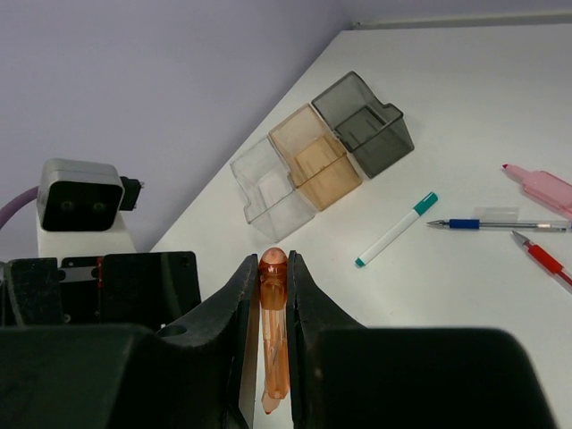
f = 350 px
Operator: depth of the surface at (555, 338)
Roughly is fine.
Robot: 28 centimeters.
Operator: depth of the surface at (444, 199)
Roughly is fine.
Robot: 40 centimeters.
Operator: depth of the surface at (515, 23)
Roughly is fine.
Robot: 50 centimeters.
Operator: depth of the surface at (28, 22)
Roughly is fine.
Robot: 49 centimeters.
Operator: depth of the surface at (320, 181)
Roughly is fine.
Robot: 46 centimeters.
Operator: depth of the surface at (115, 133)
Roughly is fine.
Robot: 61 centimeters.
